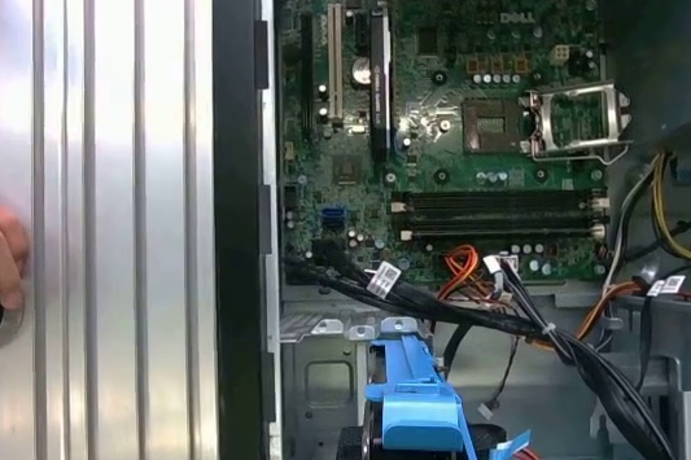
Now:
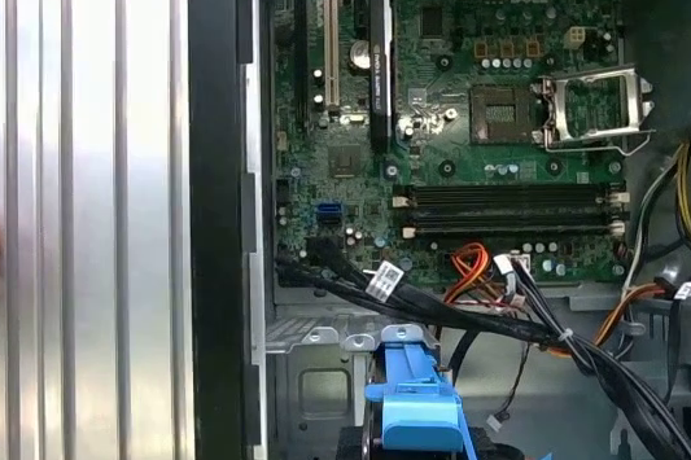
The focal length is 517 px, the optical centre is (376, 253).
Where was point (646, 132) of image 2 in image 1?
[624, 143]
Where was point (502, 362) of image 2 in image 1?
[492, 355]
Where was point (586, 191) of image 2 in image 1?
[570, 196]
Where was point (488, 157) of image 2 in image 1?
[479, 165]
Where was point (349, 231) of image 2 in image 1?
[351, 233]
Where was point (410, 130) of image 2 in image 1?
[407, 140]
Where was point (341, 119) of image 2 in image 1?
[344, 130]
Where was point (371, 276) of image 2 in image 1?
[372, 275]
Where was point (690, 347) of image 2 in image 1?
[660, 340]
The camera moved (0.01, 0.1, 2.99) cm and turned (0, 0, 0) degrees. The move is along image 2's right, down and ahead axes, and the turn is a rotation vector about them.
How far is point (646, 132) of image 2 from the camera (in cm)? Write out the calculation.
Match in image 1: (624, 143)
Lens distortion: small
Without the rotation = (624, 143) rotated by (0, 0, 0) degrees = (624, 143)
Parallax in x = 624 - 646 = -22 px
Pixels from centre = 624 - 376 = 248 px
Depth = (focal length * move right - pixels from centre * move ahead) / parallax = (517 * 0.01 - 248 * 2.99) / (-22) = (5.17 - 741.52) / (-22) = -736.35 / (-22) = 33.5 cm
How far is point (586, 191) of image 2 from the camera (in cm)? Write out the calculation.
Match in image 1: (570, 196)
Lens distortion: small
Without the rotation = (570, 196) rotated by (0, 0, 0) degrees = (570, 196)
Parallax in x = 570 - 586 = -16 px
Pixels from centre = 570 - 376 = 194 px
Depth = (focal length * move right - pixels from centre * move ahead) / parallax = (517 * 0.01 - 194 * 2.99) / (-16) = (5.17 - 580.06) / (-16) = -574.89 / (-16) = 35.9 cm
